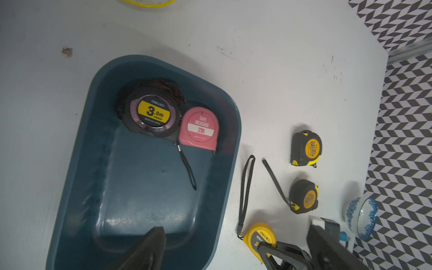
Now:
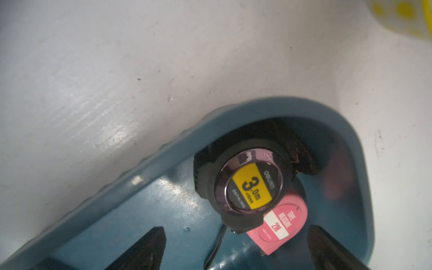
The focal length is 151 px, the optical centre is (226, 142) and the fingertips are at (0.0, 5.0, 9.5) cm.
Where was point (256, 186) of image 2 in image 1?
[155, 110]
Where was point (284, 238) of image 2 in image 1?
[214, 134]
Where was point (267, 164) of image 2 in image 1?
[149, 97]
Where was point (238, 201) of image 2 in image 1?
[153, 122]
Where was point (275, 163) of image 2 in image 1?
[152, 94]
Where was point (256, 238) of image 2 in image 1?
[195, 143]
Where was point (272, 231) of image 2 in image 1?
[201, 133]
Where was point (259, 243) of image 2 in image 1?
[201, 145]
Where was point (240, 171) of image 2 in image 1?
[139, 107]
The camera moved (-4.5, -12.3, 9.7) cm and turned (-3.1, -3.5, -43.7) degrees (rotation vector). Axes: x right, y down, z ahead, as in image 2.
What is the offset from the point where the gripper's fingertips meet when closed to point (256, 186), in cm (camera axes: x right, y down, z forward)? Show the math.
Match in image 1: (155, 110)
Lens distortion: small
Corrected for the turn = (155, 110) rotated by (3.1, 3.5, 43.7) degrees = (208, 66)
Shift in y = 66 - 186 = -120 px
Pixels from centre = 66 - 142 = -76 px
Depth = (focal length * move down - pixels from centre * move ahead) / shift = (151 * (-12.3) - (-76) * 9.7) / (-120) = (-1857.3 - (-737.2)) / (-120) = -1120.1 / (-120) = 9.3 cm
Right of the camera ≈ 1.8 cm
Down from the camera ≈ 2.5 cm
Offset = (right, down, depth) - fingertips = (1.8, 2.5, 9.3) - (0.0, 5.0, 9.5) = (1.8, -2.5, -0.2) cm
Between the fingers? no
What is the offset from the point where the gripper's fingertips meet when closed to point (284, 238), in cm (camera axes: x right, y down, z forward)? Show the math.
Match in image 1: (214, 134)
Lens distortion: small
Corrected for the turn = (214, 134) rotated by (3.1, 3.5, 43.7) degrees = (234, 124)
Shift in y = 124 - 238 = -114 px
Pixels from centre = 124 - 142 = -18 px
Depth = (focal length * move down - pixels from centre * move ahead) / shift = (151 * (-12.3) - (-18) * 9.7) / (-114) = (-1857.3 - (-174.6)) / (-114) = -1682.7 / (-114) = 14.8 cm
Right of the camera ≈ 5.7 cm
Down from the camera ≈ 8.8 cm
Offset = (right, down, depth) - fingertips = (5.7, 8.8, 14.8) - (0.0, 5.0, 9.5) = (5.7, 3.8, 5.3) cm
Between the fingers? no
